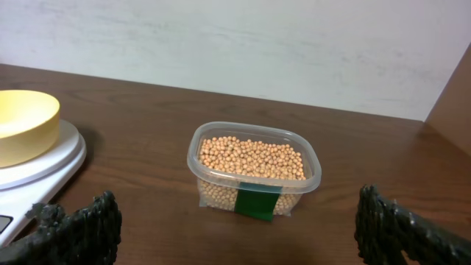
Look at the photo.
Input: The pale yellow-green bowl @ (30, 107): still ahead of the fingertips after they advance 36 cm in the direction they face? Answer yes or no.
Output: No.
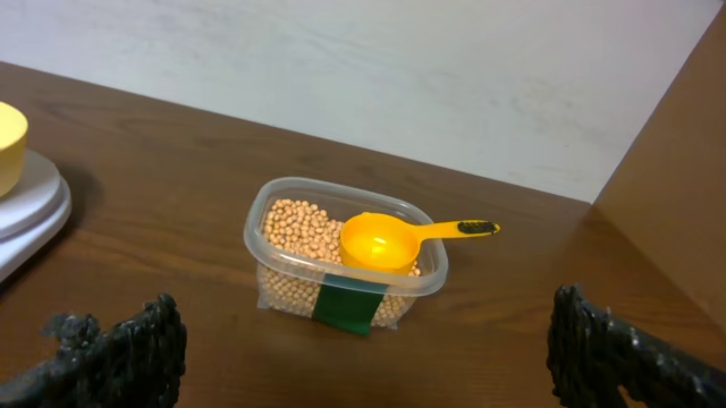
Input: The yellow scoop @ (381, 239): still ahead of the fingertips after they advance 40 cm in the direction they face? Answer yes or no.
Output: No.
